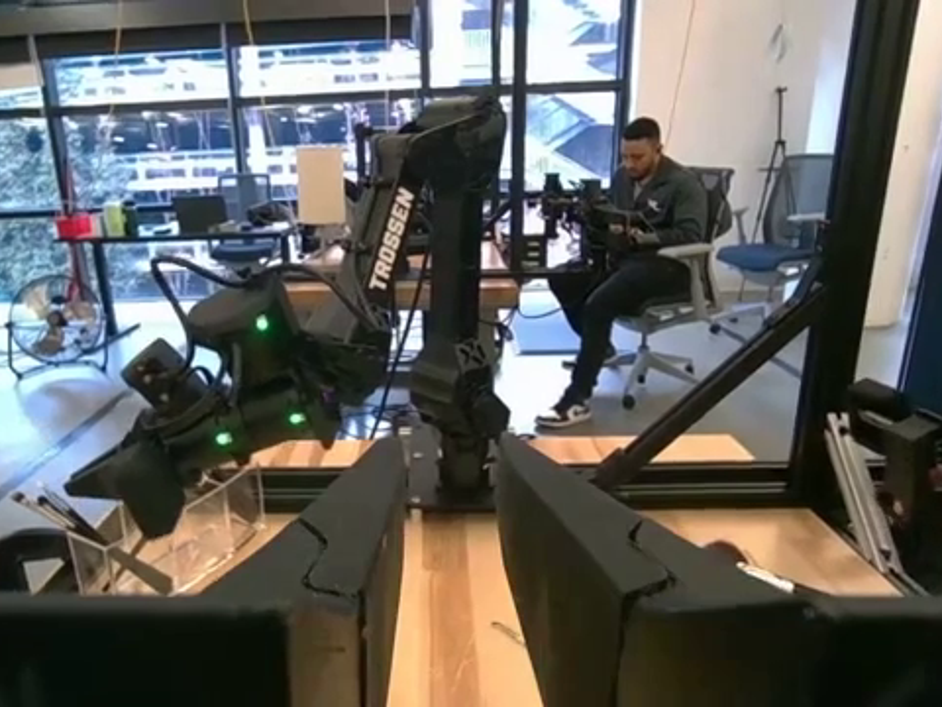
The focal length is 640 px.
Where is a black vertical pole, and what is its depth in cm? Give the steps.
Location: (864, 167)
Opposite edges: (822, 248), (875, 257)
Apparent span = sqrt((875 - 822)**2 + (257 - 248)**2) = 54 px
Real span ~ 4.7 cm
Distance from the camera = focal length * real span / apparent span = 640 * 4.7 / 54 = 55.7 cm
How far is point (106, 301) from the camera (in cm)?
416.9
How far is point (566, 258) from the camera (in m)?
2.414
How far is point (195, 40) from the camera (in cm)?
411.1
